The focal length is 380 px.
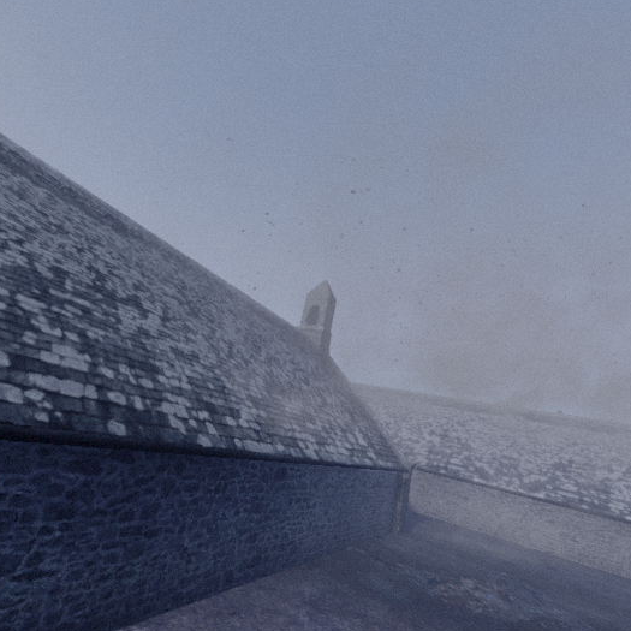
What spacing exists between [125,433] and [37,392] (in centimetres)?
142

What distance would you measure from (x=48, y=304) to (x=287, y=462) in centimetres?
676

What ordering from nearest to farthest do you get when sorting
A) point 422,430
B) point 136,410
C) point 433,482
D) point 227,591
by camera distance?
1. point 136,410
2. point 227,591
3. point 433,482
4. point 422,430

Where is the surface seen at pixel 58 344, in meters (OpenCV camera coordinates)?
(-4.24, 0.48, 6.09)

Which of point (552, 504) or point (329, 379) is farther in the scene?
point (552, 504)

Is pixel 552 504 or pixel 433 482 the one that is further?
pixel 433 482

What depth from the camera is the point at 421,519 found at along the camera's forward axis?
2493cm

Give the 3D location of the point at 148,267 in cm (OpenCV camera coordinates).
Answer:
(-523, -149, 1163)

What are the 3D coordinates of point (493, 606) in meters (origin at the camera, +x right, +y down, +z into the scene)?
(5.21, 8.60, 12.08)

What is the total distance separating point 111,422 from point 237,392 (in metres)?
4.59

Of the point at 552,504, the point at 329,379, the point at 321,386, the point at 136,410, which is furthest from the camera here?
the point at 552,504

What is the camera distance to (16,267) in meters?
6.61

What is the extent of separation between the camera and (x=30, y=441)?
186 inches

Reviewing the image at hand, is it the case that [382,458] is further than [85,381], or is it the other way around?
[382,458]

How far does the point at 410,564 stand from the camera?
47.0ft

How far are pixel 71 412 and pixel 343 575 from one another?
31.3 feet

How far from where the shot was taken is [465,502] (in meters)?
26.7

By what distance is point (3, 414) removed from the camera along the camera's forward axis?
453cm

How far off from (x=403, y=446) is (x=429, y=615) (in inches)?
826

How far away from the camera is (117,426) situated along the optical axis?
5.95 meters

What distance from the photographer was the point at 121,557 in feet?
20.3

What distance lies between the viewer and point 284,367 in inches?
607

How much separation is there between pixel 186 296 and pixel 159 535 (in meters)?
7.36
